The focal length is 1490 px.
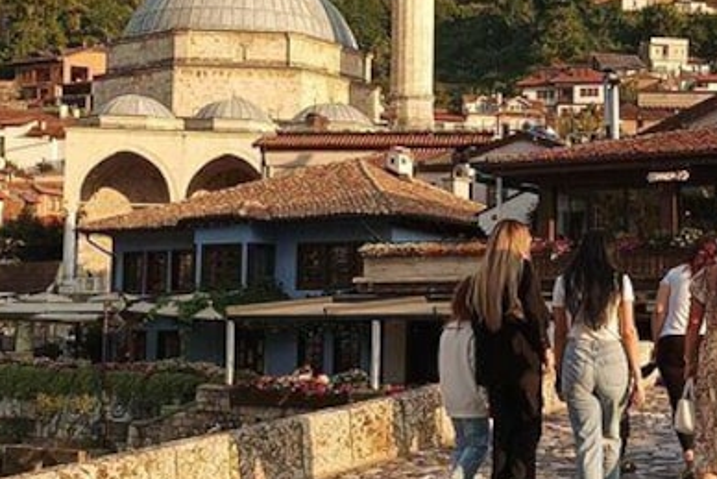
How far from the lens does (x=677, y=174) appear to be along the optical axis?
25291 millimetres

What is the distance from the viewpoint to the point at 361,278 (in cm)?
3031

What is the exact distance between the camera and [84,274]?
43.8 meters

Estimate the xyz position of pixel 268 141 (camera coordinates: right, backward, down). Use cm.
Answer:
(-271, -4568, -298)

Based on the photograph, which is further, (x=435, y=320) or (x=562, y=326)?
(x=435, y=320)

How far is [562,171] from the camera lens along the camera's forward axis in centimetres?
2699

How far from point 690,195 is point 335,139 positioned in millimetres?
20657

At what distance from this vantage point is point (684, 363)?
353 inches

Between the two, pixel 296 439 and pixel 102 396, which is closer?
pixel 296 439

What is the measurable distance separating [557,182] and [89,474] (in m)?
20.2

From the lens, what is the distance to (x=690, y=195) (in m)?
25.9

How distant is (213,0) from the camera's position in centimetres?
5678

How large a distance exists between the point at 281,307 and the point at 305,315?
3.95 feet

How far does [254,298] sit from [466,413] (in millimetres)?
25008

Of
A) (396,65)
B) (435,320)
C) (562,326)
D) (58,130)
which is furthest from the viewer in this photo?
(58,130)

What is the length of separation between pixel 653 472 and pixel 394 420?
6.51 feet

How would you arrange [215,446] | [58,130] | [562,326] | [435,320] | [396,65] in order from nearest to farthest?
[562,326] < [215,446] < [435,320] < [396,65] < [58,130]

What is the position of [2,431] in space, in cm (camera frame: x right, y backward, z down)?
(-698, -3025, 378)

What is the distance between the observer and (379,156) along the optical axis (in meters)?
40.9

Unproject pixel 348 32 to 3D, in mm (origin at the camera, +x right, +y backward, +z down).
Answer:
(-418, -61980, -8601)

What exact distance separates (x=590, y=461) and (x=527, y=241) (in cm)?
114

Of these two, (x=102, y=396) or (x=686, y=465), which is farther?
(x=102, y=396)

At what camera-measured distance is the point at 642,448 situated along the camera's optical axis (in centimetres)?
1047
